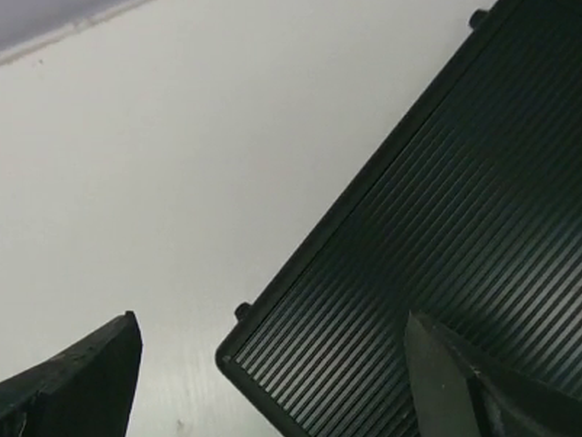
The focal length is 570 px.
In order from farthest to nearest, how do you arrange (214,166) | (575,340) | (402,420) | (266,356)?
(214,166)
(266,356)
(402,420)
(575,340)

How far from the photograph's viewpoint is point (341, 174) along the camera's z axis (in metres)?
0.402

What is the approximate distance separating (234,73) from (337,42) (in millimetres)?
82

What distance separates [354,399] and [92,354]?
0.731 ft

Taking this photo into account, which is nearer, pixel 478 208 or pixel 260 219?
pixel 478 208

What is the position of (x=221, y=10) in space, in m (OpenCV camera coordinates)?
(-0.055, -0.163, 0.458)

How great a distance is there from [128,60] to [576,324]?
387mm

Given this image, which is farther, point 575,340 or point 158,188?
point 158,188

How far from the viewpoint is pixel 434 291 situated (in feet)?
1.010

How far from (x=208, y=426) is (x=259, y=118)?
228mm

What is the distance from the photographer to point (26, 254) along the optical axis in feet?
1.566

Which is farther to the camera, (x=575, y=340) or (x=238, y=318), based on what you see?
(x=238, y=318)

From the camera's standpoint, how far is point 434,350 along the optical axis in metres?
0.119

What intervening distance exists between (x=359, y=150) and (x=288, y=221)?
0.231 feet

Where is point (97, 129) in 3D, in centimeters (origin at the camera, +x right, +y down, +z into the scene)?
(-15.9, -7.3, 47.6)

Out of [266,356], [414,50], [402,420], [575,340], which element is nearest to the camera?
[575,340]

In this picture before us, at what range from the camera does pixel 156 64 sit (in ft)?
1.538

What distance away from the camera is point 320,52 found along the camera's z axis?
424mm

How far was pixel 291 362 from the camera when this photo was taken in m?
0.326

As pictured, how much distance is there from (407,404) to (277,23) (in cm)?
29.2

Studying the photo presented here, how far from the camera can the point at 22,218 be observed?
486mm

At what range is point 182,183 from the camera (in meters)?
0.441

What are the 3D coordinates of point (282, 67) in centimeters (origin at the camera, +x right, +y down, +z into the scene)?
(-0.6, -11.2, 43.2)
